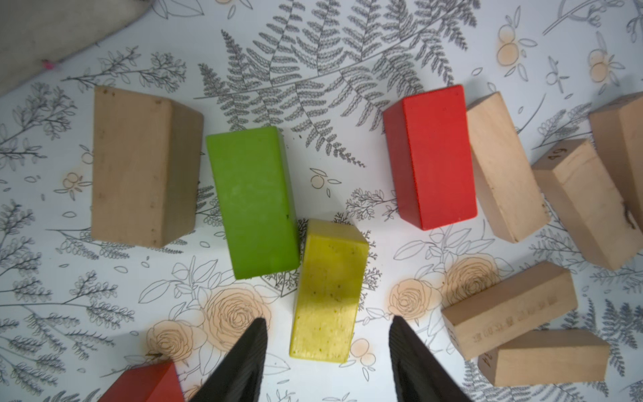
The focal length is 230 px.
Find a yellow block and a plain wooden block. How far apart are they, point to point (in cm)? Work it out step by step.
Yellow block: at (329, 292), depth: about 10.7 cm
Plain wooden block: at (504, 167), depth: about 12.0 cm
Offset in the image plane: about 10.9 cm
Depth offset = 12.0 - 10.7 = 1.3 cm
Total distance = sqrt(offset in the image plane^2 + depth offset^2) = sqrt(10.9^2 + 1.3^2) = 11.0 cm
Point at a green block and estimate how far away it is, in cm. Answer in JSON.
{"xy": [253, 202], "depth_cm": 9.9}
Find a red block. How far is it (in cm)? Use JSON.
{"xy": [435, 156], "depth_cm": 10.3}
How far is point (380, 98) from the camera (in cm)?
12.5
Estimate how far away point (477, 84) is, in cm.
12.8
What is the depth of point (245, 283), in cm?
13.3
